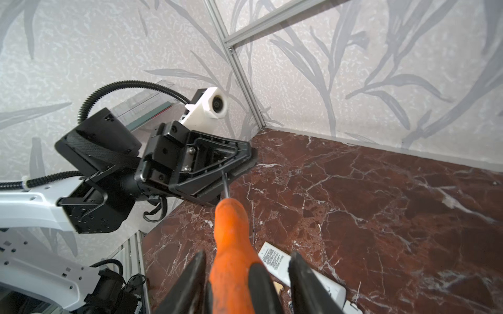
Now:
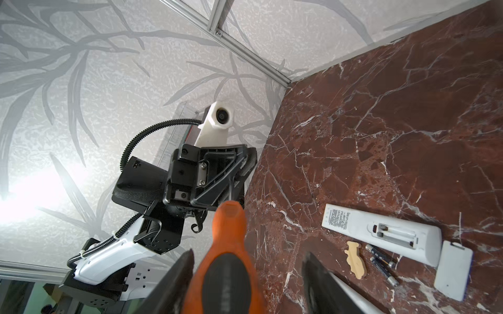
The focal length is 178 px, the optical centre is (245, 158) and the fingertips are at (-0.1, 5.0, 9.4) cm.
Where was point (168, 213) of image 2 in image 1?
[120, 187]
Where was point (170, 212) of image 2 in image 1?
[124, 187]
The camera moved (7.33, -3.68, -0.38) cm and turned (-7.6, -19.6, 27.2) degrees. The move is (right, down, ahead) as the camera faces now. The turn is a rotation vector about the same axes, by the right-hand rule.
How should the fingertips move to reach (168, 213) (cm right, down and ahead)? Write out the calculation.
Same point in image 1: (120, 187)
Lens distortion: small
Corrected for the turn = (120, 187) rotated by (7.6, 19.6, -27.2) degrees = (212, 194)
Shift in x = 212 − 168 = 44 px
Pixels from centre = 212 − 245 = -33 px
Depth = (focal length × move right − pixels from centre × move ahead) ÷ shift = (178 × 7.33 − (-33) × (-0.38)) ÷ 44 = (1304.74 − 12.54) ÷ 44 = 1292.2 ÷ 44 = 29.4 cm
Right of the camera ≈ -12.6 cm
Down from the camera ≈ 8.4 cm
From the fingertips = (right, down, depth) − fingertips = (-12.6, 8.4, 29.4) − (-0.1, 5.0, 9.4) = (-12.5, 3.4, 20.0) cm
Would closing now pinch that exact spot? no
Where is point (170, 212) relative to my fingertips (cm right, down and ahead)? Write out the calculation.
Same point in image 1: (124, 187)
Lens distortion: small
Corrected for the turn = (124, 187) rotated by (7.6, 19.6, -27.2) degrees = (215, 192)
Shift in x = 215 − 170 = 45 px
Pixels from centre = 215 − 245 = -30 px
Depth = (focal length × move right − pixels from centre × move ahead) ÷ shift = (178 × 7.33 − (-30) × (-0.38)) ÷ 45 = (1304.74 − 11.4) ÷ 45 = 1293.34 ÷ 45 = 28.7 cm
Right of the camera ≈ -12.0 cm
Down from the camera ≈ 8.2 cm
From the fingertips = (right, down, depth) − fingertips = (-12.0, 8.2, 28.7) − (-0.1, 5.0, 9.4) = (-11.9, 3.2, 19.3) cm
Would closing now pinch that exact spot? no
